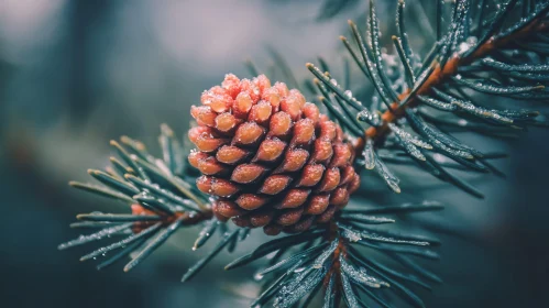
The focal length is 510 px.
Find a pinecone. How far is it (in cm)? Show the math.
Position in the image: (270, 155)
Endpoints: (193, 107), (340, 208)
Apparent size = sqrt((340 - 193)^2 + (208 - 107)^2) = 178 px
Actual size ≈ 4.5 cm
Depth = focal length * actual size / apparent size = 510 * 4.5 / 178 = 12.9 cm
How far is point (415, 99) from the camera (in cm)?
14.2
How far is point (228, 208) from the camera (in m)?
0.129
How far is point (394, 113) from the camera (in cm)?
14.4
